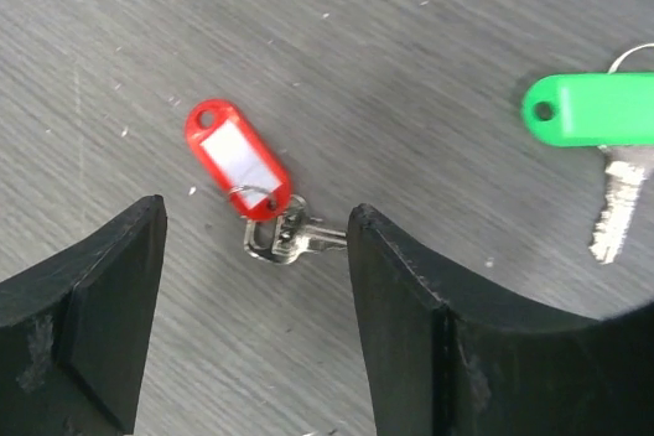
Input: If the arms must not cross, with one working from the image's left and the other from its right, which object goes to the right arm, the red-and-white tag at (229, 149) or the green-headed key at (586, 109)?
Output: the green-headed key
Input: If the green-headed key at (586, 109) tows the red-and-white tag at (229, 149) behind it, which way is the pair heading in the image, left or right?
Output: right
